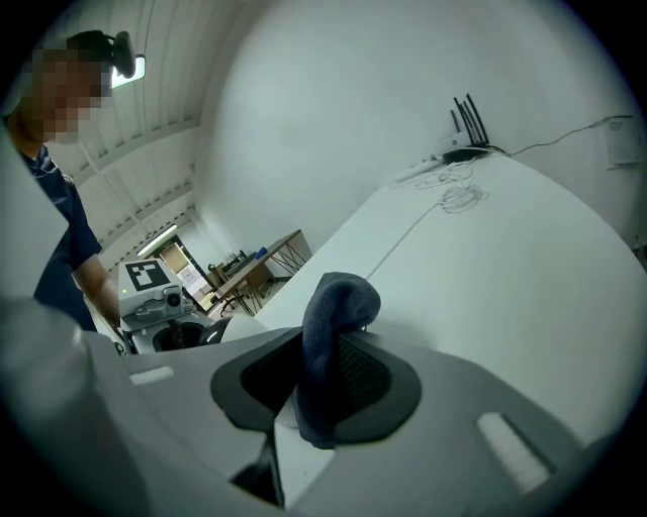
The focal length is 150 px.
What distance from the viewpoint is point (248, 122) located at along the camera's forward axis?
3.373 feet

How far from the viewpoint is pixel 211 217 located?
8.839 ft

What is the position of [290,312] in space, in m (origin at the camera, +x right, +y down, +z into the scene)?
(-0.059, 0.112, 0.278)

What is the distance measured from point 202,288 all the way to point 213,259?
0.877 meters

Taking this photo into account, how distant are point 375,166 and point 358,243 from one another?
2.324 ft

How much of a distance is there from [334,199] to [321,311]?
1.116 m

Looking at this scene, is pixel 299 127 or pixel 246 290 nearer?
pixel 299 127

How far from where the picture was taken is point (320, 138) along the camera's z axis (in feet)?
2.837

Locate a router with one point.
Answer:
(460, 140)

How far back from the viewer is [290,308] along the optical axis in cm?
29.1

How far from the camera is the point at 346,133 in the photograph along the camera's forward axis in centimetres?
76.8

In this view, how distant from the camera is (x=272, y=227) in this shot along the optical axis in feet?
5.748

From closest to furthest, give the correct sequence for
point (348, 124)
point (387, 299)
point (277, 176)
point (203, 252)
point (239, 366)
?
point (239, 366) < point (387, 299) < point (348, 124) < point (277, 176) < point (203, 252)

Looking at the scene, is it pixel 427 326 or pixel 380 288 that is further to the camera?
pixel 380 288

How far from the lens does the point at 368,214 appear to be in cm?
50.8

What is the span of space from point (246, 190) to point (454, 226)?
1914 millimetres

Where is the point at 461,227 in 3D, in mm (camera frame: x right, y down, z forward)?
(214, -40, 185)

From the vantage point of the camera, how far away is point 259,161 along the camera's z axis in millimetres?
1255
